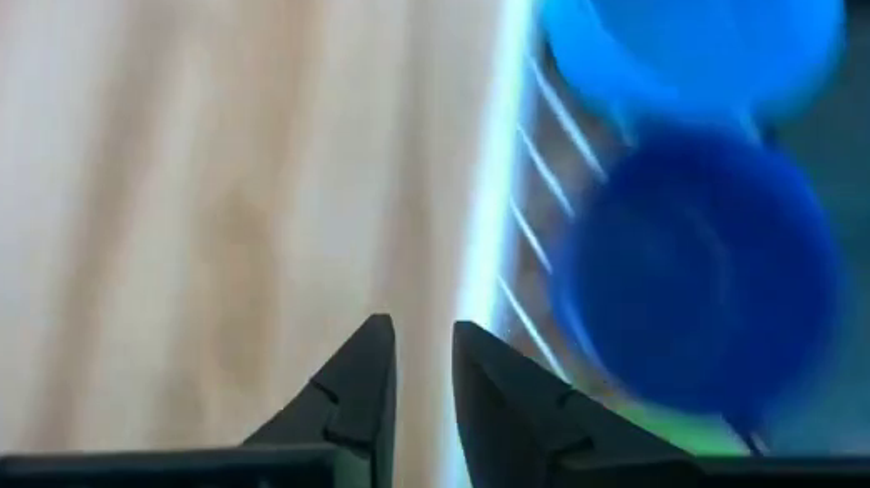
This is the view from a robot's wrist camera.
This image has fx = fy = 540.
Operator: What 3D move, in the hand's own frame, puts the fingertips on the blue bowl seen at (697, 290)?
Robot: Right by 5.3 in, down by 1.9 in, forward by 5.1 in.
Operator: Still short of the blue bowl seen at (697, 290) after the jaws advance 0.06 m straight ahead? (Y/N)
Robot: Y.
